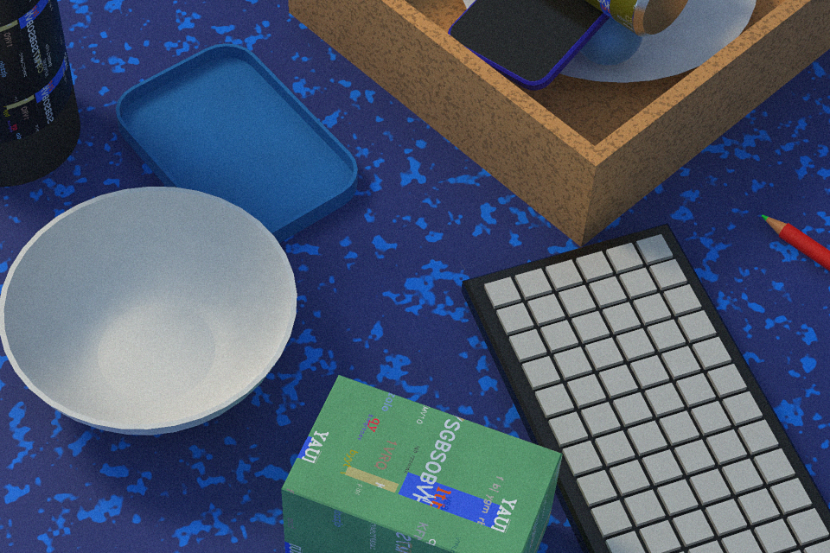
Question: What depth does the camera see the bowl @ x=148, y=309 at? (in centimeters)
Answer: Approx. 97.2 centimetres.

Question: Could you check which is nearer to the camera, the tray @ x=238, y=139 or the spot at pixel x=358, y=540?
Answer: The spot at pixel x=358, y=540.

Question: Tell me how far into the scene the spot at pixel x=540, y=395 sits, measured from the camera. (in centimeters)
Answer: Approx. 93.1 centimetres.

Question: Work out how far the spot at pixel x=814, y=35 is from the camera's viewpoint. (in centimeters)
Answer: Approx. 107.8 centimetres.

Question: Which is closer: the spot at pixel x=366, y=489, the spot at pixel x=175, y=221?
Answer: The spot at pixel x=366, y=489.

